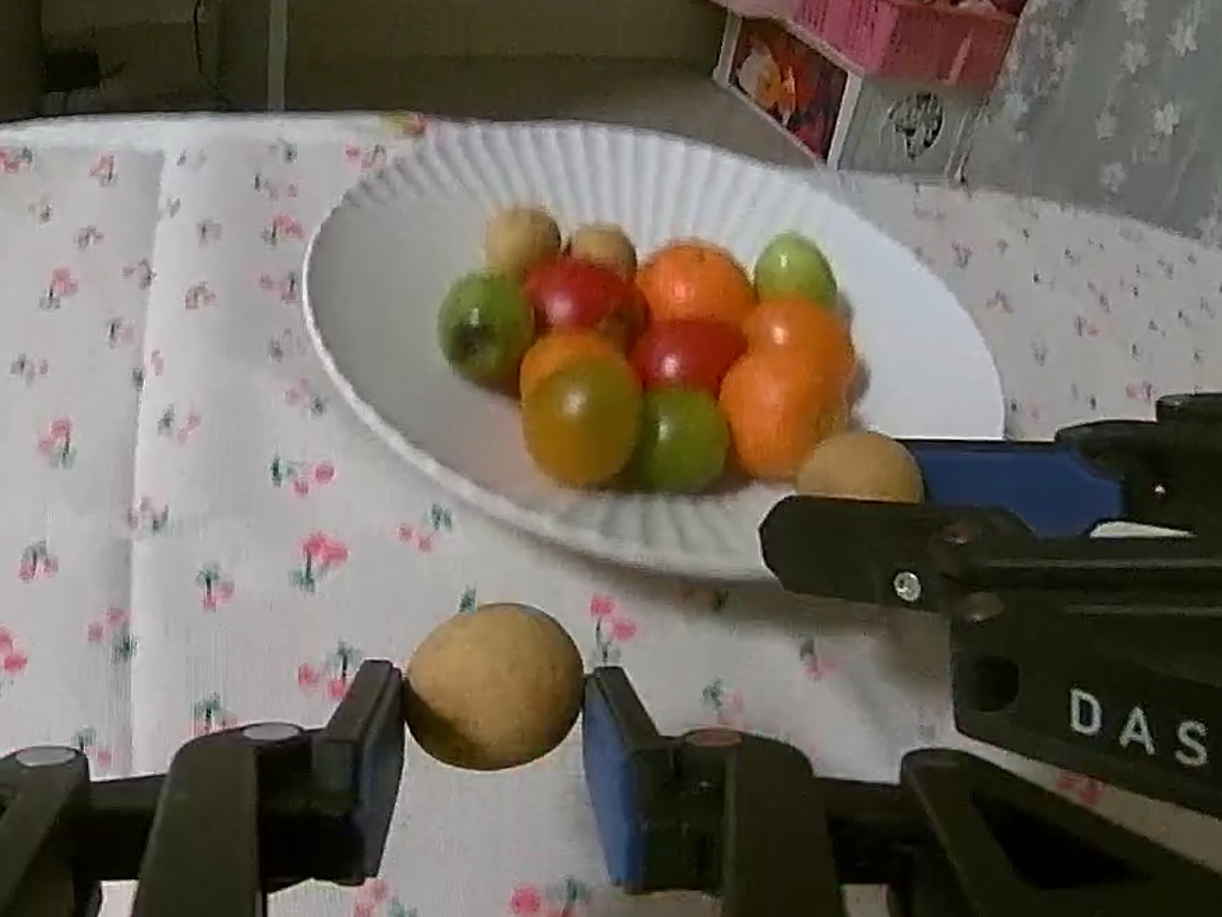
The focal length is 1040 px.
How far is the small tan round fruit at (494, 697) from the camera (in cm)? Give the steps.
Actual span ~ 2.4 cm
Edge pixels: (494, 605), (494, 769)
Span in pixels = 769 - 605 = 164 px
Depth = focal length * actual span / span in pixels = 1040 * 2.4 / 164 = 15.2 cm
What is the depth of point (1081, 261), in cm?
45.6
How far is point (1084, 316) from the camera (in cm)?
41.8
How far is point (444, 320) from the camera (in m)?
0.28
